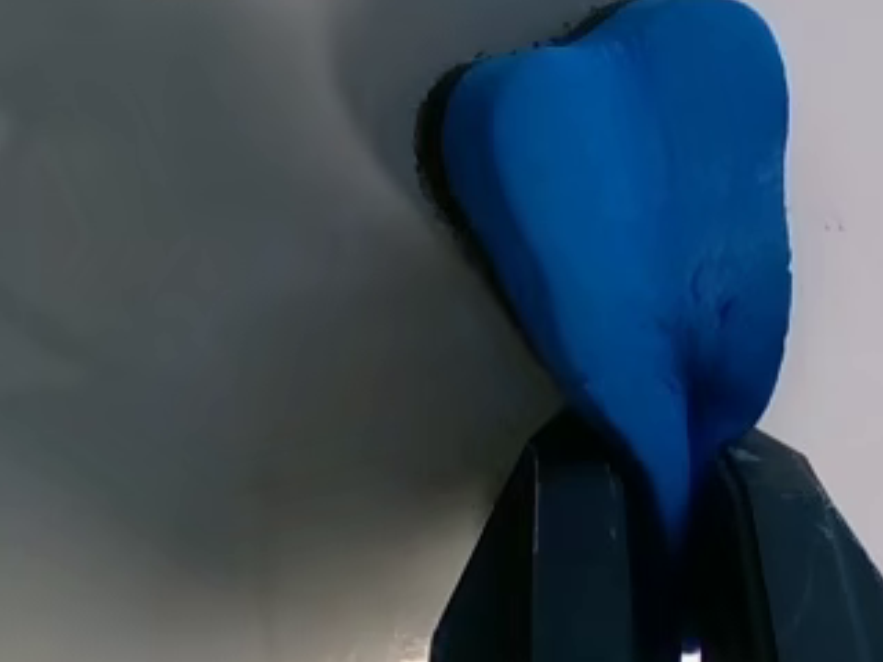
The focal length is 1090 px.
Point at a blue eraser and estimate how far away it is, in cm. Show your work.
Location: (633, 246)
Opposite edges: (525, 341), (784, 172)
Apparent size = sqrt((784 - 525)^2 + (341 - 172)^2) = 309 px
Real size: about 3.2 cm
Depth = focal length * real size / apparent size = 1090 * 3.2 / 309 = 11.3 cm
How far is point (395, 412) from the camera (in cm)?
12.6
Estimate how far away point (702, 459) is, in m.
0.11
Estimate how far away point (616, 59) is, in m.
0.10
